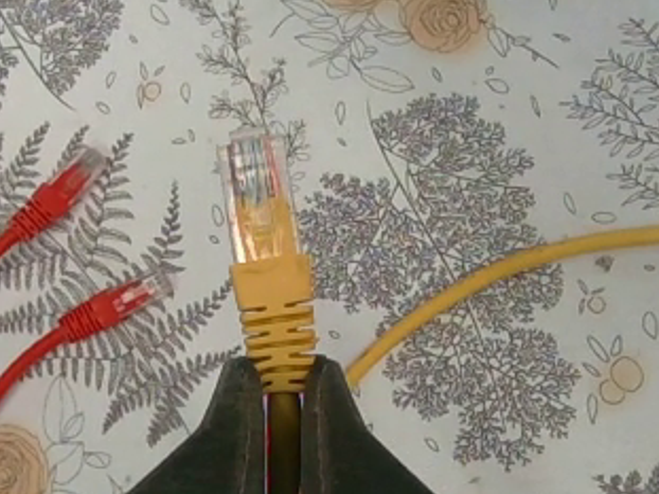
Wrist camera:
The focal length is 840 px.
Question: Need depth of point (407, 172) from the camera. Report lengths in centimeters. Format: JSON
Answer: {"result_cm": 30.0}

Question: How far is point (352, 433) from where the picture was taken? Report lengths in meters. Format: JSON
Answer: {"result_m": 0.106}

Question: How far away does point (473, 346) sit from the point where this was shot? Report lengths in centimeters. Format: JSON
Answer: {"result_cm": 28.4}

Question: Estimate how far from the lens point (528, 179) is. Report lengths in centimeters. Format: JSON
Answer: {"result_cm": 29.1}

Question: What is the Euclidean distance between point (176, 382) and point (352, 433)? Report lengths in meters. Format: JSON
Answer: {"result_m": 0.207}

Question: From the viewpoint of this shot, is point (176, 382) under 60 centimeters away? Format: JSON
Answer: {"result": true}

